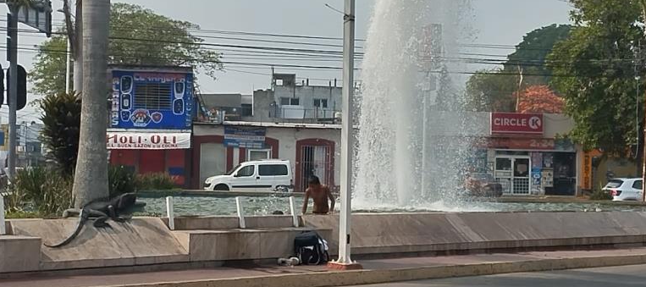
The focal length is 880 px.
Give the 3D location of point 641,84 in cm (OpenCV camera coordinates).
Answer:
(1640, -306, 4549)

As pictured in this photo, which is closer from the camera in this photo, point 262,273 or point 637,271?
point 262,273

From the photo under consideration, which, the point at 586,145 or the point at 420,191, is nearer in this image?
the point at 420,191

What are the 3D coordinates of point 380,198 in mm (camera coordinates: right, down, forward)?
(1491, 1426, 22800)

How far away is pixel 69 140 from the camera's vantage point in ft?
62.9

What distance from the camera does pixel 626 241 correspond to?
65.5ft

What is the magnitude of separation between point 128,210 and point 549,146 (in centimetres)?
4026

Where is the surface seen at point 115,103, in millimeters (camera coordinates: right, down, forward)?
(-11095, -2128, 46835)

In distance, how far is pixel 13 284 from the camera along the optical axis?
454 inches

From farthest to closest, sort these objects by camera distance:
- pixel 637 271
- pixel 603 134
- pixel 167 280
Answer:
pixel 603 134 > pixel 637 271 > pixel 167 280

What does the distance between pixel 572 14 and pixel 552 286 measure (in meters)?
36.4

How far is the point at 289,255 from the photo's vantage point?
14.7 metres

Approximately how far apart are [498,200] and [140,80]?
23560 millimetres

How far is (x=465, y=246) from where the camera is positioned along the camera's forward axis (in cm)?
1718

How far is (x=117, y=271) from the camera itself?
13.0 metres

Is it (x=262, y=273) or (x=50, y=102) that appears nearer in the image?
(x=262, y=273)

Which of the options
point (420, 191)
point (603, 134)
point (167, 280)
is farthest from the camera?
point (603, 134)

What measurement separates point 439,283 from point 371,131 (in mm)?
9531

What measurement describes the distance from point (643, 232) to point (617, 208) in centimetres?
587

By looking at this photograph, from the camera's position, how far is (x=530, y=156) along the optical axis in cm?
5090

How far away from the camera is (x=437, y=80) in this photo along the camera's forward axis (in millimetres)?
23815

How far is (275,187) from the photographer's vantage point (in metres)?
40.4

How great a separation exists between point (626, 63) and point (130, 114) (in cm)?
2601
